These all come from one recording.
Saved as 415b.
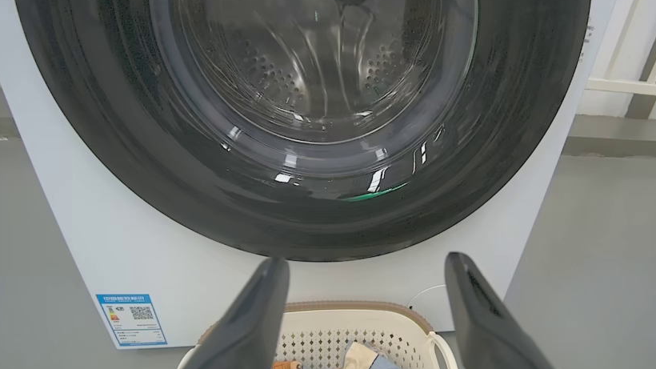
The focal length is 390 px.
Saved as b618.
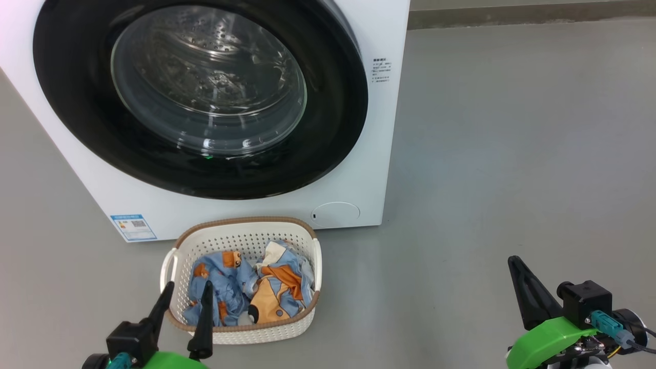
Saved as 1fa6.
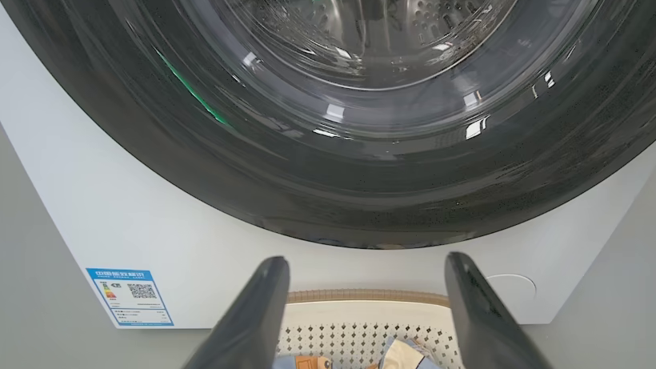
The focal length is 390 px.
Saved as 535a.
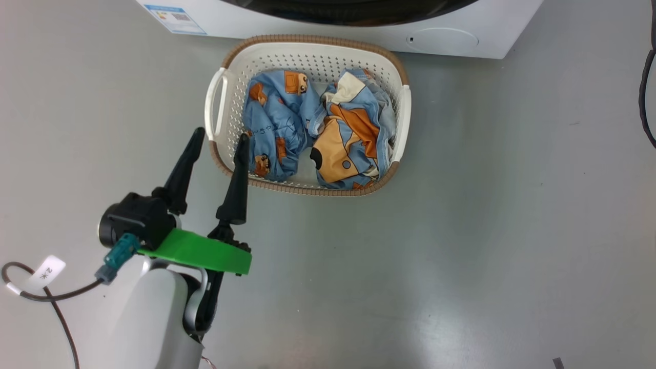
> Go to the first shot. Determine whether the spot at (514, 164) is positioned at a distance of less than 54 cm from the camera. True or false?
true
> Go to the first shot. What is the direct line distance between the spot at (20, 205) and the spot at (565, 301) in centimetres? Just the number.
114.6
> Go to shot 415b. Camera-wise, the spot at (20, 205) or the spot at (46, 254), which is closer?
spot at (46, 254)
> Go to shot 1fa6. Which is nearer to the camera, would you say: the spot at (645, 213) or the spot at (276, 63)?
spot at (276, 63)
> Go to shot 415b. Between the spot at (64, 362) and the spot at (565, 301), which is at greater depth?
spot at (565, 301)
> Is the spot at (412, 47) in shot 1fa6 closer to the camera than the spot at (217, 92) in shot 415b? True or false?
true
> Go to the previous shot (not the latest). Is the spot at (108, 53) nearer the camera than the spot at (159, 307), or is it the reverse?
spot at (108, 53)
